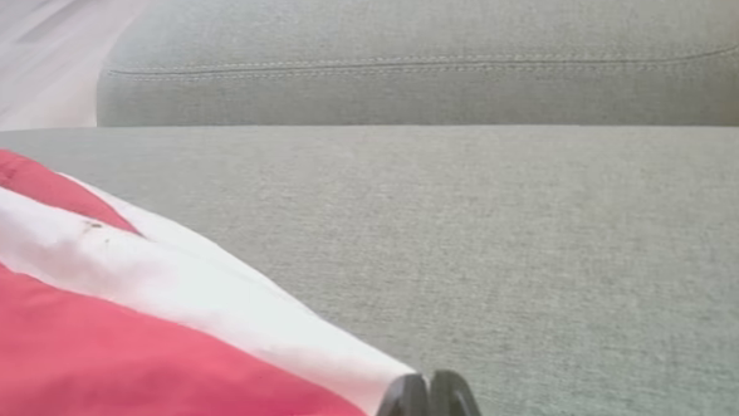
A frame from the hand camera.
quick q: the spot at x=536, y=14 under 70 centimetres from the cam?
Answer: yes
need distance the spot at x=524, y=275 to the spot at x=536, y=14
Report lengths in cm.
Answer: 31.5 centimetres
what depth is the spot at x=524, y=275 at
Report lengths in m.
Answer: 0.201 metres
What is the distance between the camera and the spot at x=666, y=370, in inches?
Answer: 6.3 inches
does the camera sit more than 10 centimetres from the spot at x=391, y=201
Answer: yes
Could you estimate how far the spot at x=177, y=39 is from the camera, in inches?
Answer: 21.7 inches
